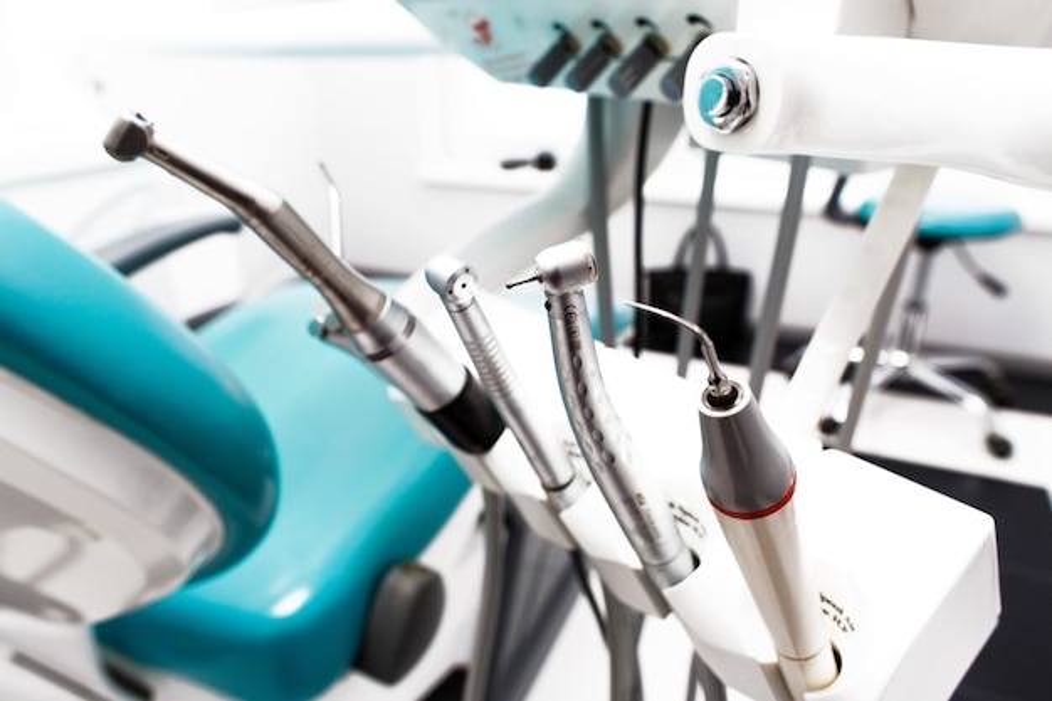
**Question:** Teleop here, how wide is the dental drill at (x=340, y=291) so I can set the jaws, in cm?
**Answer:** Around 2.4cm

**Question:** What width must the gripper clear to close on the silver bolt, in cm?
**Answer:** Around 2.2cm

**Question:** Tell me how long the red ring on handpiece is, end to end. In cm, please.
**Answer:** Around 2.1cm

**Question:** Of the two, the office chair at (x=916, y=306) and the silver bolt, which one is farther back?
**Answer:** The office chair

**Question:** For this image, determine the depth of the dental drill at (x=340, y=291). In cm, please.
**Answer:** Around 29.3cm

